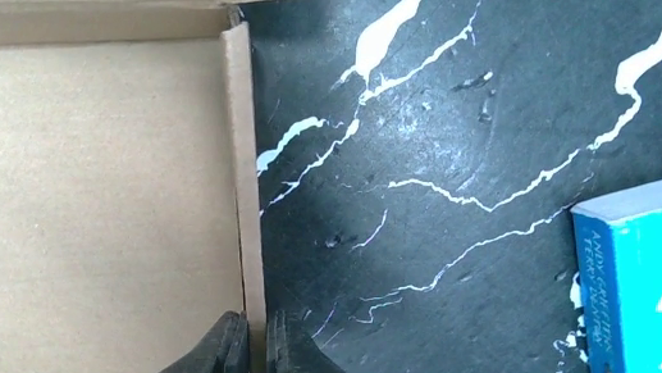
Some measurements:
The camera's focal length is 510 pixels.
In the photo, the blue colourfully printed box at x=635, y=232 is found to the right of the gripper.
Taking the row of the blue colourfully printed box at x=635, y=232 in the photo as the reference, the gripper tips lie below it.
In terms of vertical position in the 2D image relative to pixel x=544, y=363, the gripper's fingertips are further up.
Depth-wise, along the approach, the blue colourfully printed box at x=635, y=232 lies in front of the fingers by 0.6 centimeters.
